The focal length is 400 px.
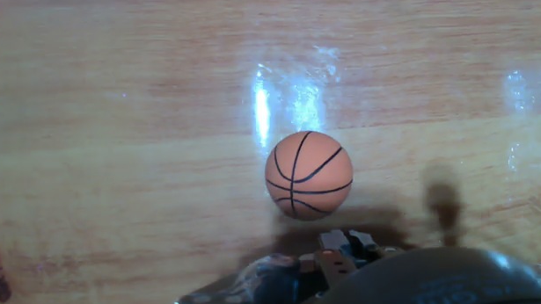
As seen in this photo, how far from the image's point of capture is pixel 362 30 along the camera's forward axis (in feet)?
1.031

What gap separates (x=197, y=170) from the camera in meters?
0.313

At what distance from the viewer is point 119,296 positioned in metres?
0.311

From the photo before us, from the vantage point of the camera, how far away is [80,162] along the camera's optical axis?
316mm

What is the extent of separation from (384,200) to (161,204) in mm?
174

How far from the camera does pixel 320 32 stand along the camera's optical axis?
315 millimetres

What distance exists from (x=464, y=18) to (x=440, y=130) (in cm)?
9.0

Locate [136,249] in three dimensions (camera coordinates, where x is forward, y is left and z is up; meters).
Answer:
(0.312, 0.104, -0.076)

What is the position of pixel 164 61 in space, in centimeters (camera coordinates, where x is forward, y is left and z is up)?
(31.8, 8.4, 7.2)

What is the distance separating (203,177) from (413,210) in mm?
165

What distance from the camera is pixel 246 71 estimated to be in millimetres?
316

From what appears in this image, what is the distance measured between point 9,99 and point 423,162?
33.0 cm

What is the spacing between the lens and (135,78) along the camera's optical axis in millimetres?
318

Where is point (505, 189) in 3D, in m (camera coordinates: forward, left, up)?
(0.305, -0.181, -0.029)

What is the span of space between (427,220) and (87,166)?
268mm

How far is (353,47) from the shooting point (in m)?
0.314

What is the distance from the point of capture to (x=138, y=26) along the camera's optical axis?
320mm

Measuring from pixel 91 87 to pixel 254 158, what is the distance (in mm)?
141
